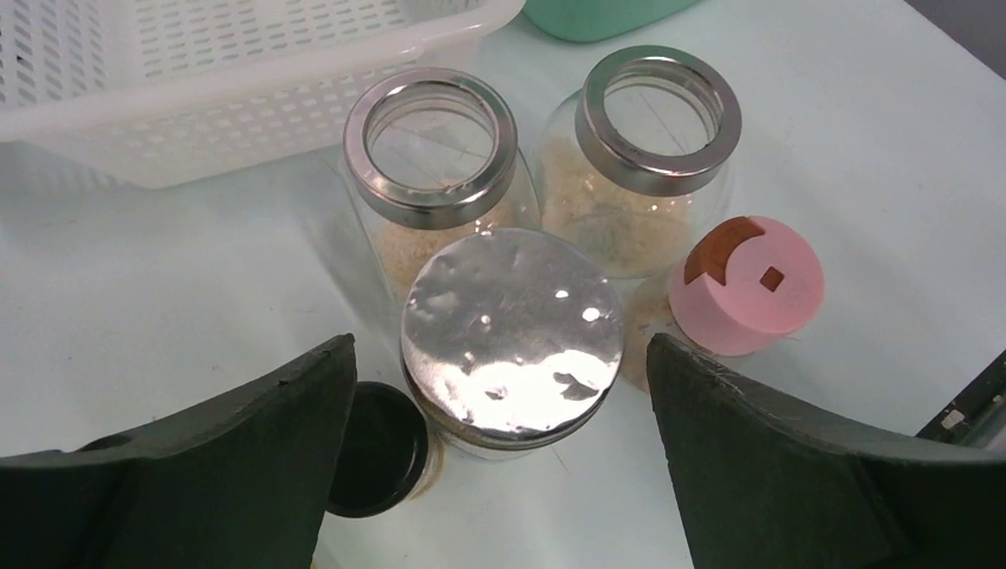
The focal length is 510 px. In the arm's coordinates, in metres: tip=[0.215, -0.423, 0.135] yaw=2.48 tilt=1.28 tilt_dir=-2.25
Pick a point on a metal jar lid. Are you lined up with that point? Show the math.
Metal jar lid: at (511, 317)
Spot straight below the gripper: (501, 350)
Error right in the picture ≈ 0.002 m
Error up in the picture ≈ 0.001 m
Picture right, in the arm's axes = (cos(yaw), sin(yaw)) = (cos(2.48), sin(2.48)) = (-0.789, 0.614)
Picture up, in the arm's axes = (-sin(yaw), cos(yaw)) = (-0.614, -0.789)
Move = error right · picture right + error up · picture up = 0.002 · (-0.789, 0.614) + 0.001 · (-0.614, -0.789) = (-0.002, 0.000) m
Goal = tip + move = (0.215, -0.423) + (-0.002, 0.000) = (0.213, -0.423) m
Distance to move = √((-0.002)² + 0.000²) = 0.002 m
Lined up (within 0.02 m)? 0.002 < 0.02, so yes
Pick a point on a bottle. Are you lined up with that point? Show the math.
Bottle: at (738, 295)
Spot straight below the gripper: (501, 350)
Error right in the picture ≈ 0.086 m
Error up in the picture ≈ 0.026 m
Picture right, in the arm's axes = (cos(yaw), sin(yaw)) = (cos(2.48), sin(2.48)) = (-0.789, 0.614)
Picture up, in the arm's axes = (-sin(yaw), cos(yaw)) = (-0.614, -0.789)
Move = error right · picture right + error up · picture up = 0.086 · (-0.789, 0.614) + 0.026 · (-0.614, -0.789) = (-0.084, 0.032) m
Goal = tip + move = (0.215, -0.423) + (-0.084, 0.032) = (0.131, -0.391) m
Distance to move = √((-0.084)² + 0.032²) = 0.090 m
Lined up (within 0.02 m)? 0.090 ≥ 0.02, so no
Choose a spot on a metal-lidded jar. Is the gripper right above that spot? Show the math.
Metal-lidded jar: at (434, 168)
Spot straight below the gripper: (501, 350)
Error right in the picture ≈ -0.025 m
Error up in the picture ≈ 0.078 m
Picture right, in the arm's axes = (cos(yaw), sin(yaw)) = (cos(2.48), sin(2.48)) = (-0.789, 0.614)
Picture up, in the arm's axes = (-sin(yaw), cos(yaw)) = (-0.614, -0.789)
Move = error right · picture right + error up · picture up = -0.025 · (-0.789, 0.614) + 0.078 · (-0.614, -0.789) = (-0.028, -0.077) m
Goal = tip + move = (0.215, -0.423) + (-0.028, -0.077) = (0.187, -0.500) m
Distance to move = √((-0.028)² + (-0.077)²) = 0.082 m
Lined up (within 0.02 m)? 0.082 ≥ 0.02, so no
